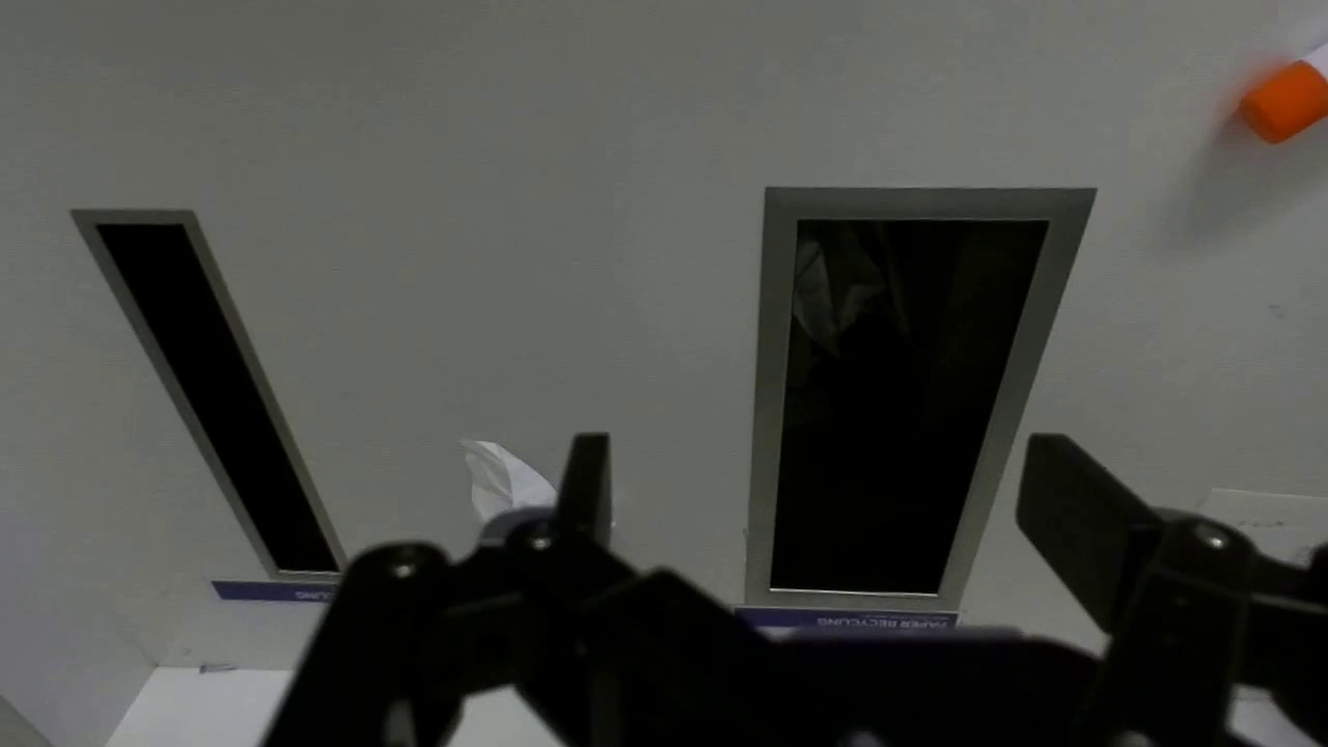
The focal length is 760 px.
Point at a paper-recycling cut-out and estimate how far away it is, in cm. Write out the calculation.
Position in the image: (893, 416)
Opposite edges: (754, 389), (1027, 403)
Span in the image = √((1027 - 754)² + (403 - 389)²) = 273 px
True span ≈ 16.2 cm
Distance = focal length × true span / span in the image = 760 × 16.2 / 273 = 45.1 cm
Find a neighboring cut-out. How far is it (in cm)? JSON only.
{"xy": [213, 385], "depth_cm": 48.4}
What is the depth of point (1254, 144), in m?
0.353
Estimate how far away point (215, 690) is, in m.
0.687
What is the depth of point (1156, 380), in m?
0.440
